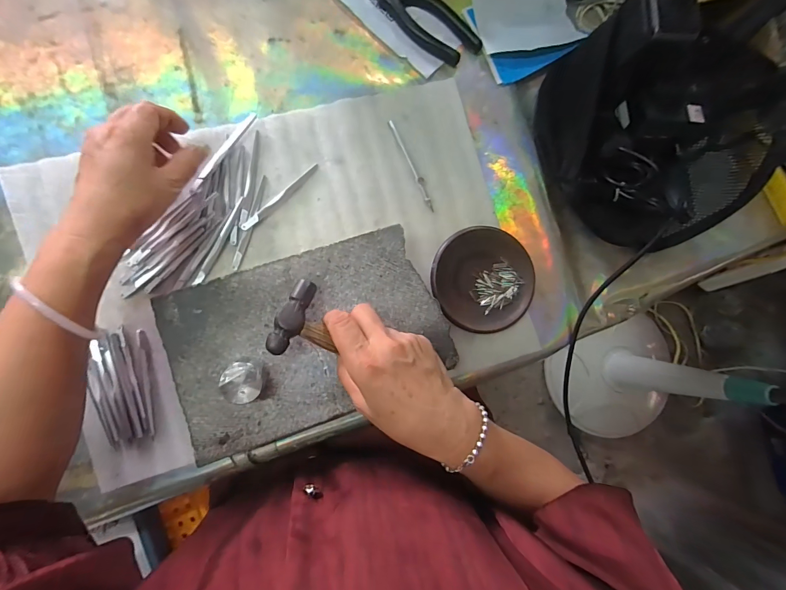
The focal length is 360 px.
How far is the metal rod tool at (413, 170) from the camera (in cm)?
39.4
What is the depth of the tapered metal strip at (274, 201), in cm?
37.4
